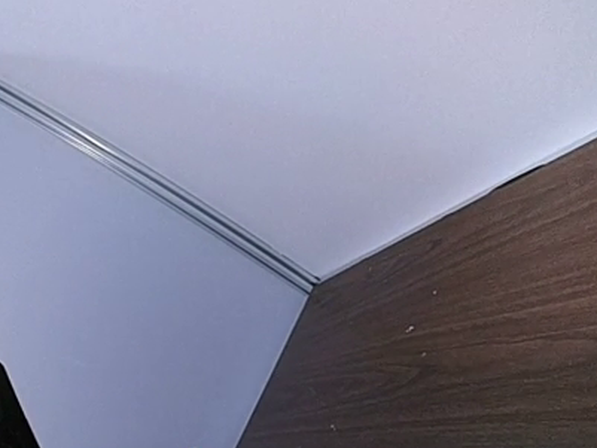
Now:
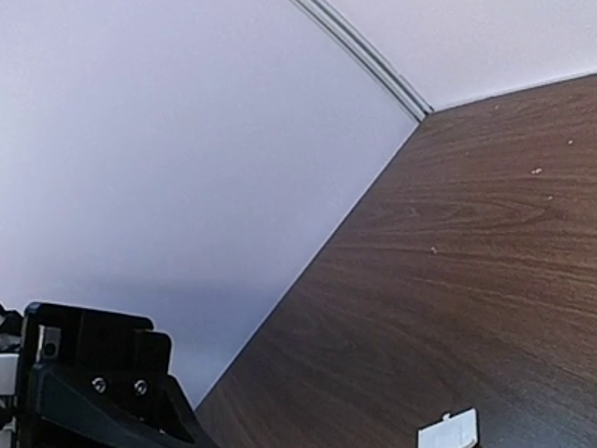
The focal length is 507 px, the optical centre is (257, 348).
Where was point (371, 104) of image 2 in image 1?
[260, 290]
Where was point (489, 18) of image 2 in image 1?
[345, 187]
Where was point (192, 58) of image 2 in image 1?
[88, 281]
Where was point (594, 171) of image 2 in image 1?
[458, 317]
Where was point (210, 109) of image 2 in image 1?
[113, 328]
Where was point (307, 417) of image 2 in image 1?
out of view
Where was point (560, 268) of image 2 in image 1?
[440, 423]
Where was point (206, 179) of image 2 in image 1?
[120, 396]
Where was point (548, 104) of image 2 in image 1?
[413, 257]
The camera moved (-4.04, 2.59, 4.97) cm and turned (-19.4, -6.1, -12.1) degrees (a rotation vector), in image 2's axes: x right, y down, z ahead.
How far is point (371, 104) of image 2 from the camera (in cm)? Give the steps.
In image 1: (260, 290)
Lens distortion: too large to triangulate
Depth by eye: about 78.8 cm
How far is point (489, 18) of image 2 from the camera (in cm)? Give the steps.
In image 1: (345, 187)
Lens distortion: too large to triangulate
Depth by eye: about 51.5 cm
